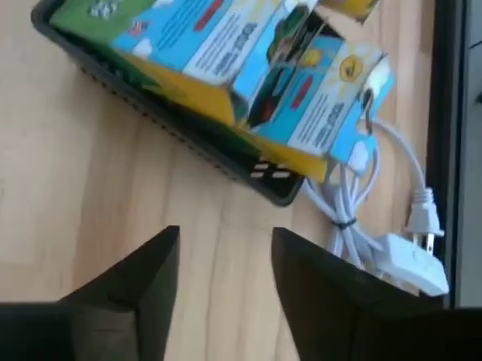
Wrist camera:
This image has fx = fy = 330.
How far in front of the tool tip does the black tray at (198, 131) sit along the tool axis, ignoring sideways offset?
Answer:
I'd say 75 millimetres.
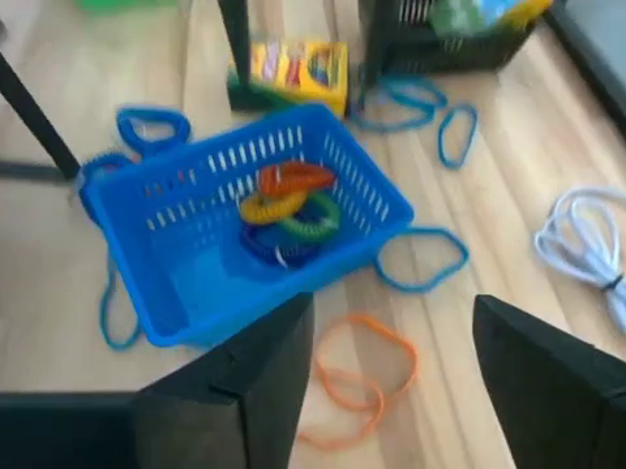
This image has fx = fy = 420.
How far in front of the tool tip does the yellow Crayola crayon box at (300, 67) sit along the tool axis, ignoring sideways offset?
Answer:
I'd say 286 millimetres.
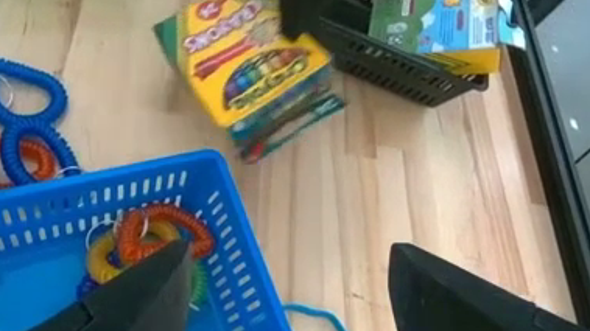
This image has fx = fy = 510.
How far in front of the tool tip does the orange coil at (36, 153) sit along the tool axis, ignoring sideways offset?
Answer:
I'd say 187 millimetres.
